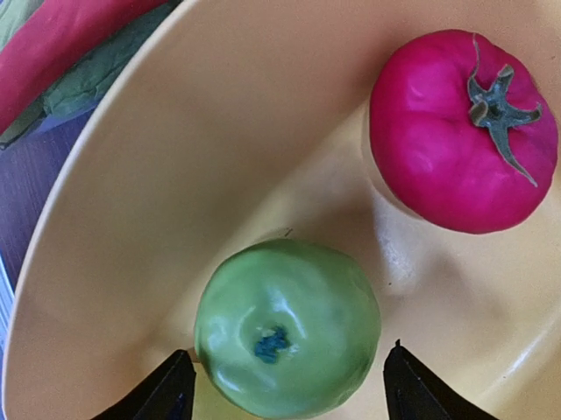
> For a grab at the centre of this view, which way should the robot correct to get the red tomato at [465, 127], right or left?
Right.
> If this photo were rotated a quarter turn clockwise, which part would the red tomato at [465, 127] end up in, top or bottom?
Bottom.
